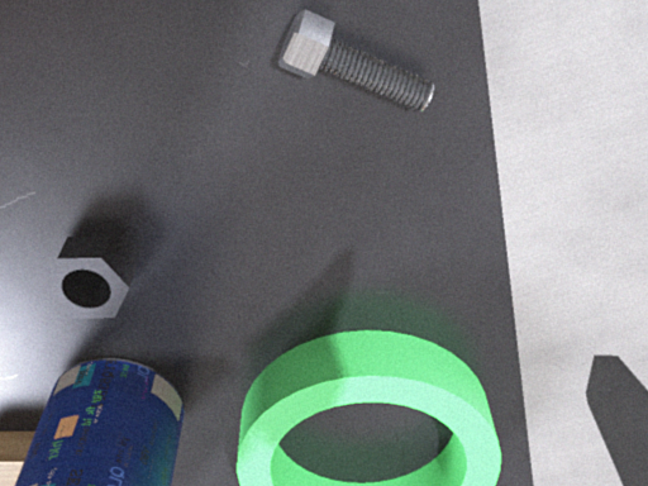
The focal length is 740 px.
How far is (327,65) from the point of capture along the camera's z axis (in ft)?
0.692

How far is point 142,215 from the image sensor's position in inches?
9.84

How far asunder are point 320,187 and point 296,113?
28mm

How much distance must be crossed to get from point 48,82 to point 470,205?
0.140 metres

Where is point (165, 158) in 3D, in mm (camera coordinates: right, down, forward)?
(-51, -27, 238)

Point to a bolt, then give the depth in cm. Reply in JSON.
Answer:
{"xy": [349, 62], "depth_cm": 20.9}

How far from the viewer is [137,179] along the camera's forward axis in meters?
0.242

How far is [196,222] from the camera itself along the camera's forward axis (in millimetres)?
252

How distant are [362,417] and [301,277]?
7.5 centimetres

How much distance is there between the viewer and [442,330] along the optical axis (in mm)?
281

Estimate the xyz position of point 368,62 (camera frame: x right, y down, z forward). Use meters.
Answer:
(0.013, -0.051, 0.211)

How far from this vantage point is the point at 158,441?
0.867ft

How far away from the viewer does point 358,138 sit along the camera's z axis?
23.6 cm

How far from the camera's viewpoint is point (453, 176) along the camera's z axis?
0.801 ft
